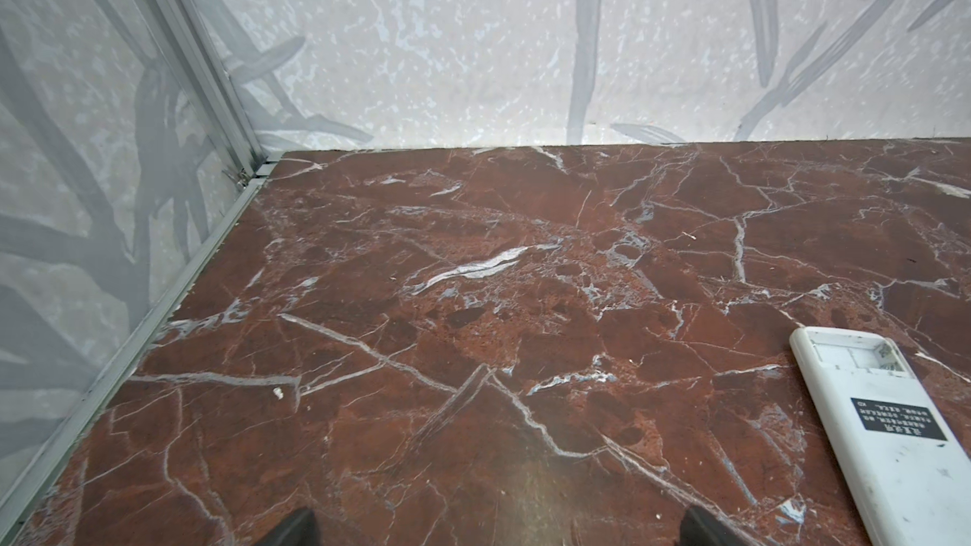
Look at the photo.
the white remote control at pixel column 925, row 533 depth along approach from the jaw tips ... 4 cm.
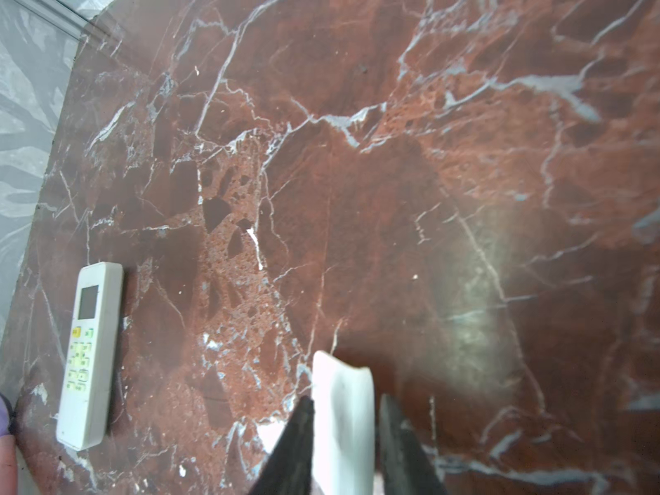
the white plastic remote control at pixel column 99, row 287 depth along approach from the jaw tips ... 13 cm.
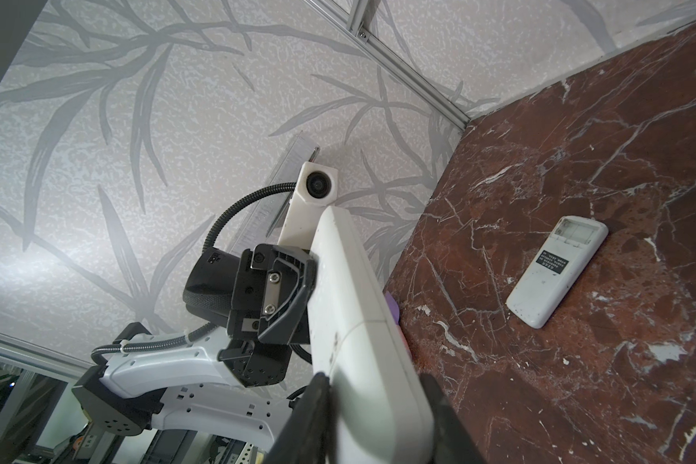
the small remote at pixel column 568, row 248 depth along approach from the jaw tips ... 21 cm.
